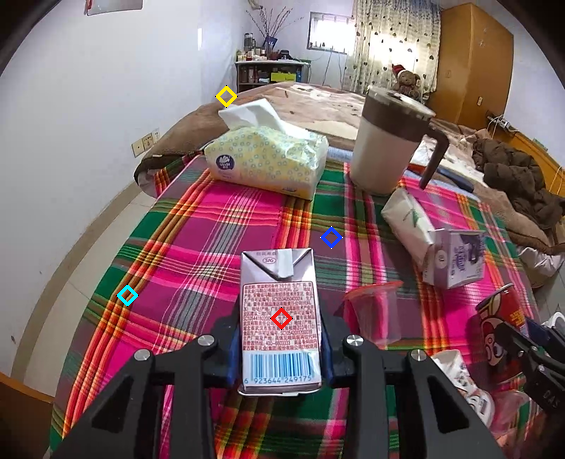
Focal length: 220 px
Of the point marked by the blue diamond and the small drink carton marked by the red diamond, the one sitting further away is the point marked by the blue diamond.
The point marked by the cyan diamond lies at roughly 0.148 m from the camera.
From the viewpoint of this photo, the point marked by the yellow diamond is 1.678 m away.
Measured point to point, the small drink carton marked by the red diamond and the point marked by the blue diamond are 0.132 m apart.
